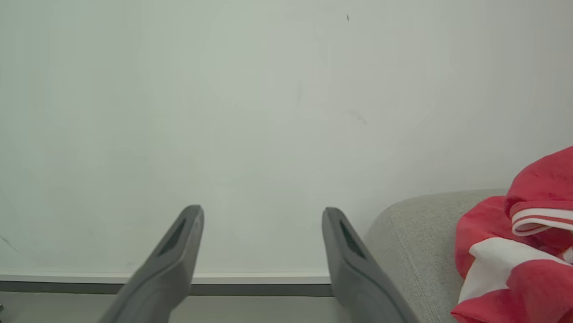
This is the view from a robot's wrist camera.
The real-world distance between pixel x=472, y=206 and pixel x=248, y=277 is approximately 501 millimeters.
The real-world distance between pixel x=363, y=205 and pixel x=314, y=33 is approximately 334 millimeters.
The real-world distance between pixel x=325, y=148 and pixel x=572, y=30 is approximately 415 millimeters.
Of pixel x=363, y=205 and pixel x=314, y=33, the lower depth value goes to pixel x=314, y=33.
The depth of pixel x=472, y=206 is 398 millimeters.
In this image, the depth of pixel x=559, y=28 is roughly 492 millimeters.
